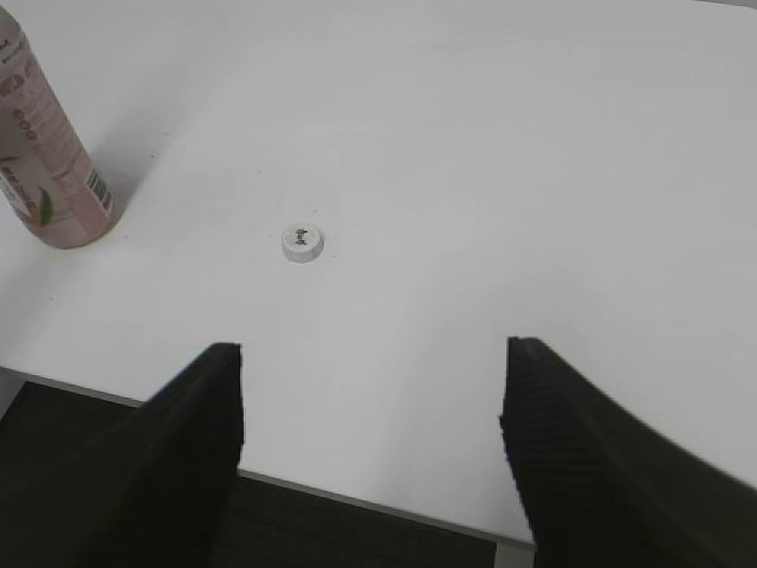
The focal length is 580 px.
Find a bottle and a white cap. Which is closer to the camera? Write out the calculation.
Bottle: pixel (56, 192), depth ≈ 38.3 cm
White cap: pixel (301, 239), depth ≈ 42.2 cm
Depths: 38.3 < 42.2
Closer to the camera: bottle
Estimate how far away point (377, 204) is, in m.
0.457
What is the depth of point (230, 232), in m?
0.439
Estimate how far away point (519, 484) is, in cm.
11.1
